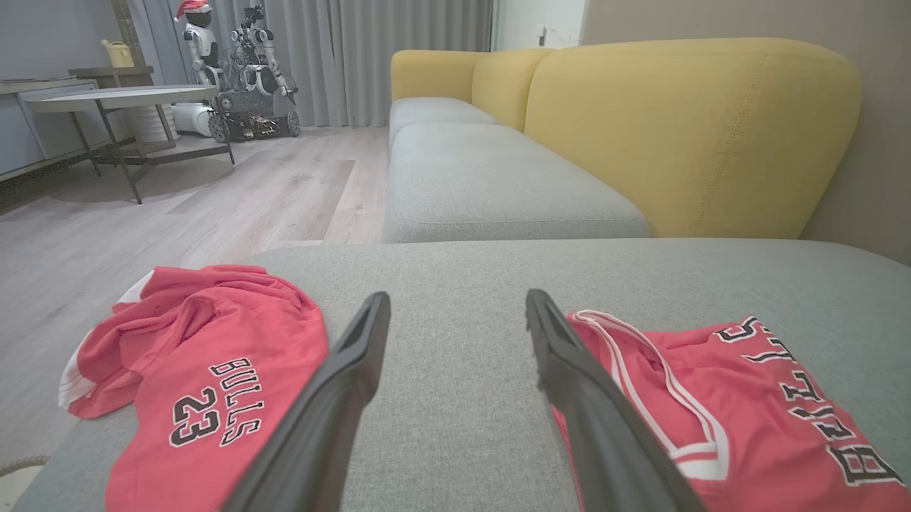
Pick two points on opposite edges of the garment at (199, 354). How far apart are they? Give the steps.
True size ≈ 20.4 cm
Edge pixels: (108, 485), (261, 268)
Size in pixels = √((261 - 108)² + (485 - 268)²) = 266 px
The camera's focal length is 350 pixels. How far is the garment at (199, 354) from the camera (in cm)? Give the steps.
Distance = focal length · true size / size in pixels = 350 · 20.4 / 266 = 26.8 cm
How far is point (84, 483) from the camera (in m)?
0.218
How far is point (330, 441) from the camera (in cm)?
6.3
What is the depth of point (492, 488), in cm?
21.7
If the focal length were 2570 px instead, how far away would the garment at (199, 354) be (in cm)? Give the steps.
Distance = focal length · true size / size in pixels = 2570 · 20.4 / 266 = 197.1 cm
